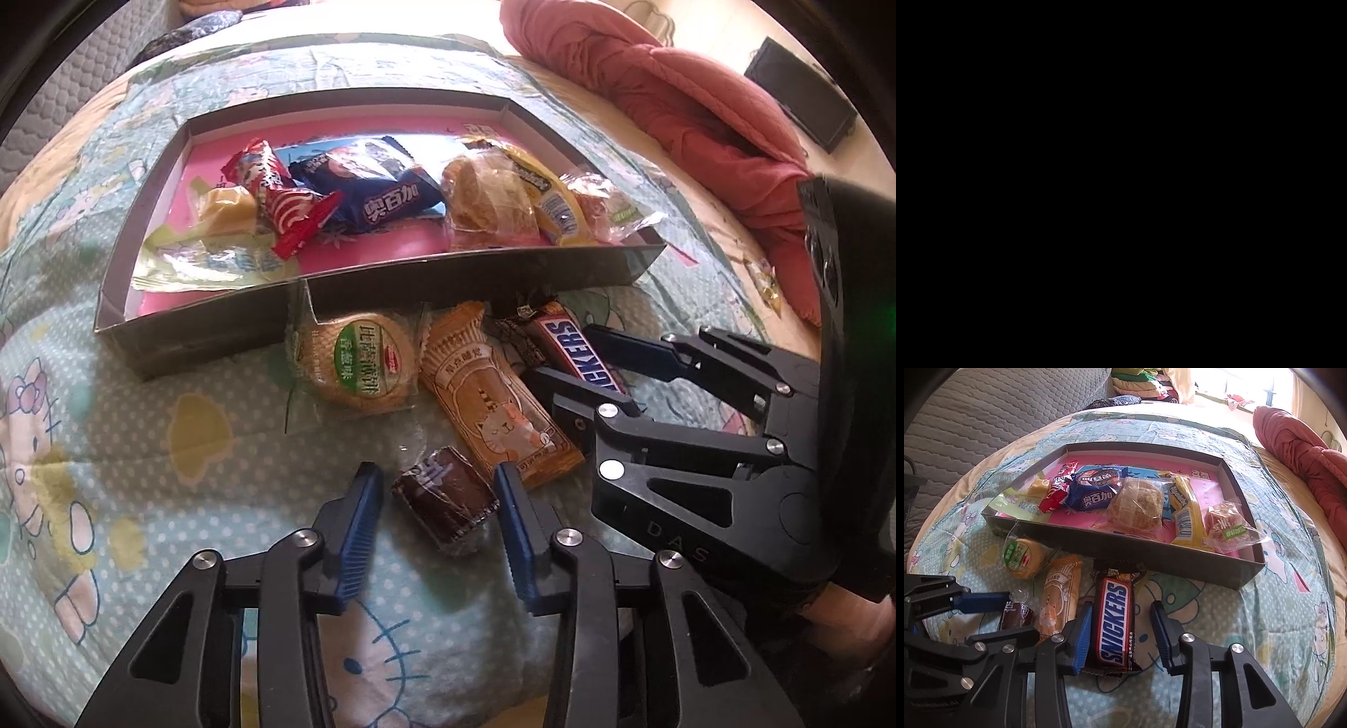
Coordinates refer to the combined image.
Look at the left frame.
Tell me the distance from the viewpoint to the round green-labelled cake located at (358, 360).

roughly 4 inches

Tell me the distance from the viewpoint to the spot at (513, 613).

roughly 4 inches

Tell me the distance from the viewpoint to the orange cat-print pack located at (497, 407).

roughly 5 inches

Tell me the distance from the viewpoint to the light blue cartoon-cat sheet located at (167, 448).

roughly 4 inches

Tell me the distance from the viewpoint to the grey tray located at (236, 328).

roughly 4 inches

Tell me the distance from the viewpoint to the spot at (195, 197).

roughly 5 inches

